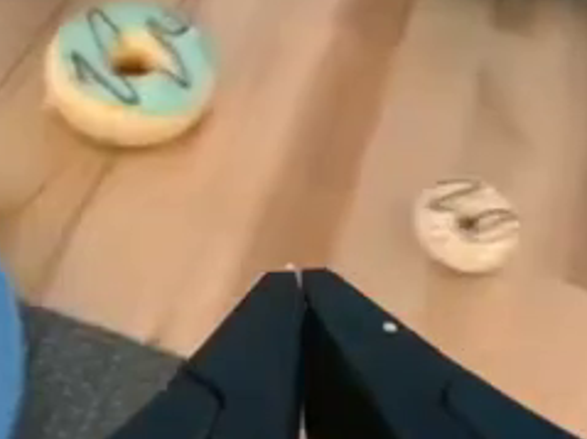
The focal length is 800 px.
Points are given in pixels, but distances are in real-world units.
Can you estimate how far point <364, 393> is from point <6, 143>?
13.9 in
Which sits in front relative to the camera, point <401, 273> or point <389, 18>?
point <401, 273>
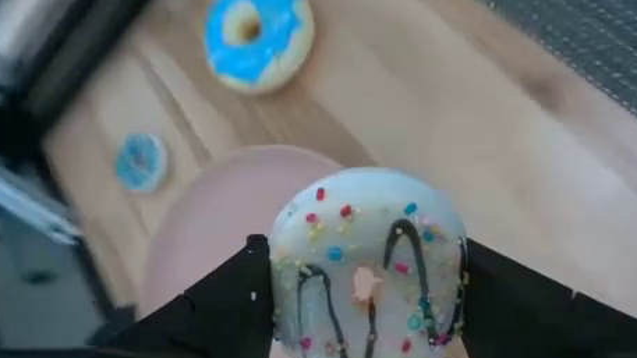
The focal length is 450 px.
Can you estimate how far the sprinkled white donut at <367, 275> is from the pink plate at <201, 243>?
9.0 in
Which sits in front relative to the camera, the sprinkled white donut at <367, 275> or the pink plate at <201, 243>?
the sprinkled white donut
